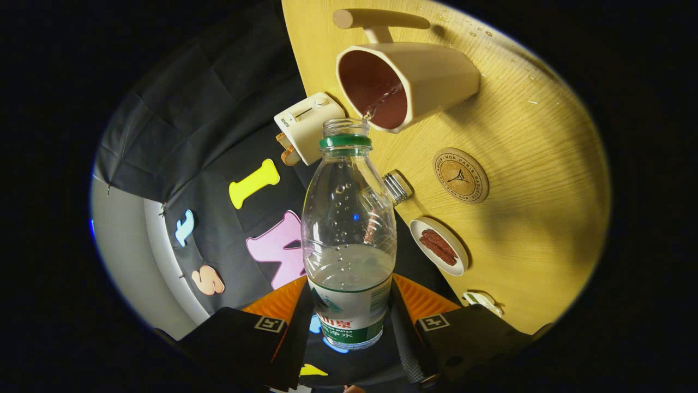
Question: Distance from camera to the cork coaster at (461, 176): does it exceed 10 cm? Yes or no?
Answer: Yes.

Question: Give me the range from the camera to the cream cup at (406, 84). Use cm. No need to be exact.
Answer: 7 cm.

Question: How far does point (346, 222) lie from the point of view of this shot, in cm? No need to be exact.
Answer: Somewhere near 9 cm.

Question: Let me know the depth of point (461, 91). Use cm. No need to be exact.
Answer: I'd estimate 10 cm.

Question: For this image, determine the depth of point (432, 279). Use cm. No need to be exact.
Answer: About 57 cm from the camera.

